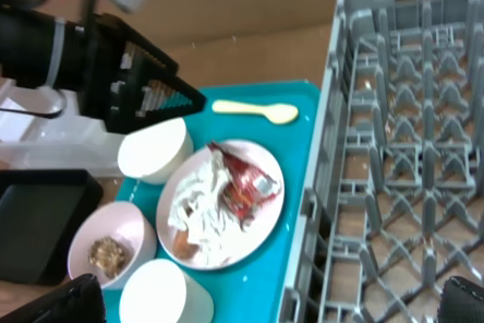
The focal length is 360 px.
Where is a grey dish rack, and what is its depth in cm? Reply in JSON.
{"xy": [463, 178], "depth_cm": 39.4}
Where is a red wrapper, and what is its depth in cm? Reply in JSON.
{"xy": [250, 189], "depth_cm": 47.2}
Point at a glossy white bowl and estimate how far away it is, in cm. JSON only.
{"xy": [156, 148], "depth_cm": 53.8}
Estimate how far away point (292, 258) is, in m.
0.313
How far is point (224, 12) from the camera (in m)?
0.662
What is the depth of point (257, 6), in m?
0.630
